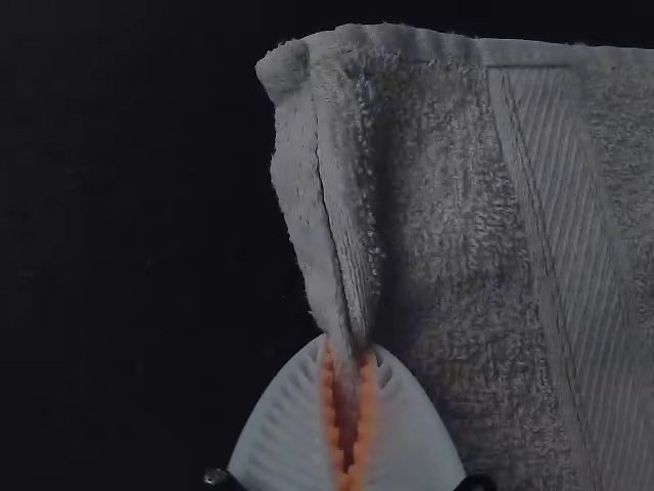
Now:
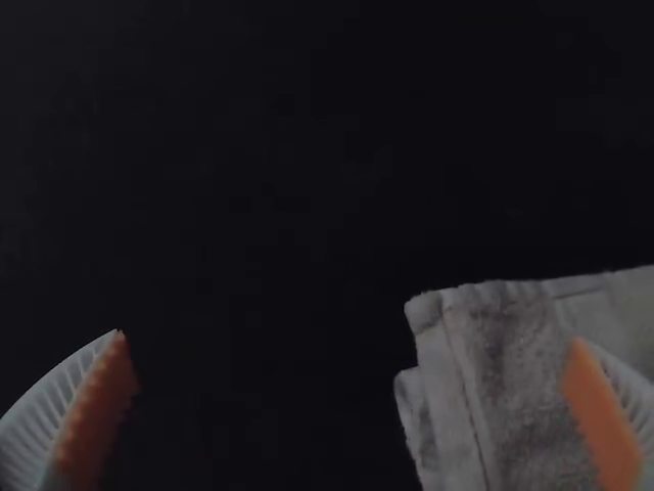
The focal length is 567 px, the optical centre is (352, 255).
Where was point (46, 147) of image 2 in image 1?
out of view
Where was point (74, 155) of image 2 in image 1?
out of view
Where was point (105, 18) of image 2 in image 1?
out of view
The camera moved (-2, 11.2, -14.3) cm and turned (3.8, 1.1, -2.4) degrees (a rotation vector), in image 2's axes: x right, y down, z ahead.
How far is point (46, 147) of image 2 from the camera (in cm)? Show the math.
In image 1: out of view, so can't triangulate
Depth ≈ 22.4 cm
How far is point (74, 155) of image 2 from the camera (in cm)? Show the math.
In image 1: out of view, so can't triangulate
Depth ≈ 22.4 cm
